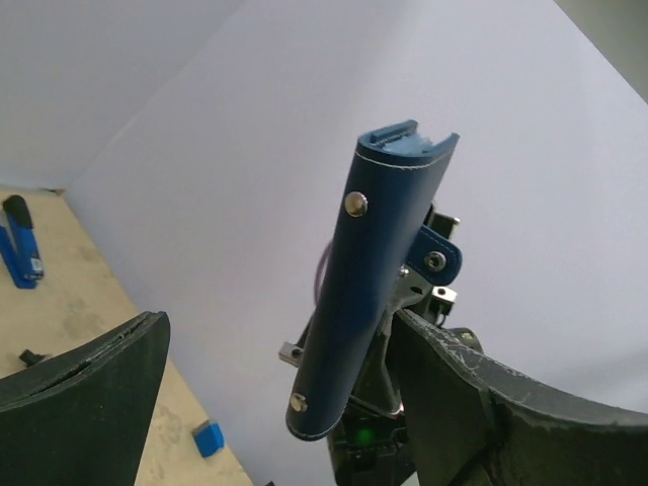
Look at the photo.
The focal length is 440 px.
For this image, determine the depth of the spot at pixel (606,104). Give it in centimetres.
70.6 cm
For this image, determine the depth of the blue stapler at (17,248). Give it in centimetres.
63.6 cm
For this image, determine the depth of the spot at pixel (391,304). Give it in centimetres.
21.9 cm
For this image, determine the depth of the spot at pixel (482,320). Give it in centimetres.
73.6 cm
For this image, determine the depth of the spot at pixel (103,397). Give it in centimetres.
9.4 cm
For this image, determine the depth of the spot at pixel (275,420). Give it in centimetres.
77.6 cm
